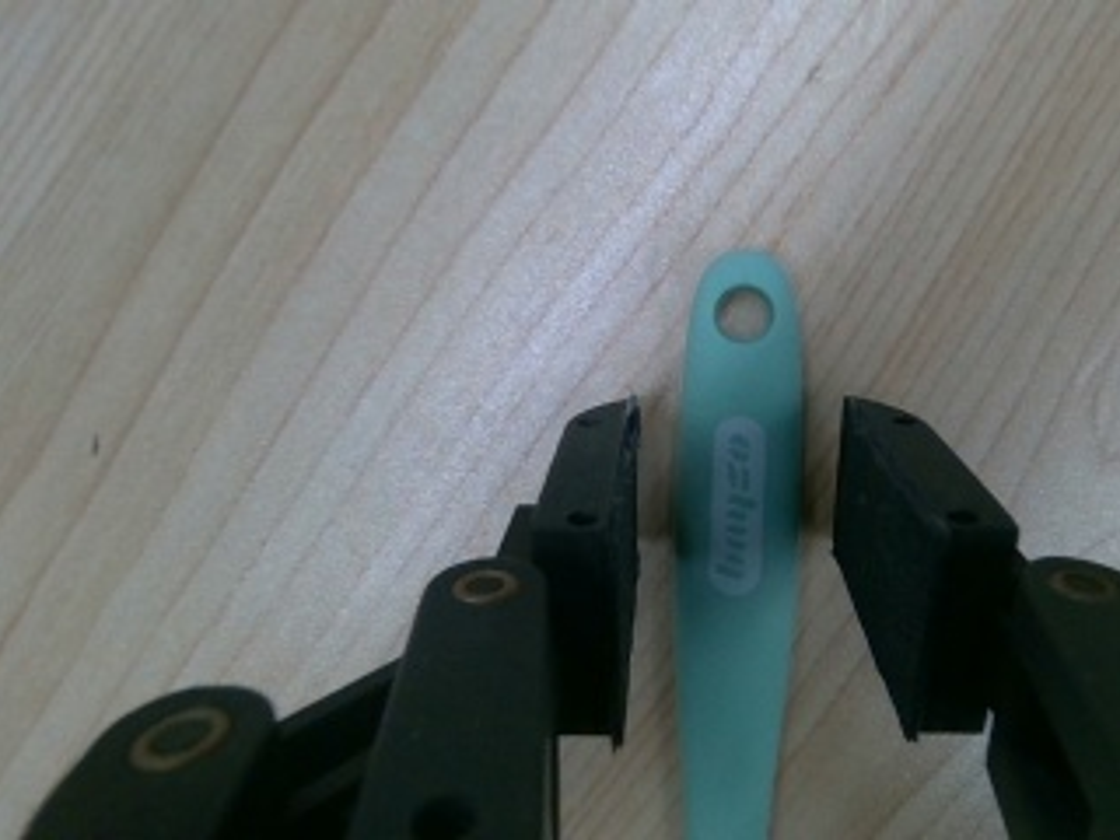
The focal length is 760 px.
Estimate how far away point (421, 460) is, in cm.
11.5
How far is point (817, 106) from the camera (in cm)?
10.6
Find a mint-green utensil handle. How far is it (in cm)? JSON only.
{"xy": [740, 376], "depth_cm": 10.4}
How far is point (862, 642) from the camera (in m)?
0.12
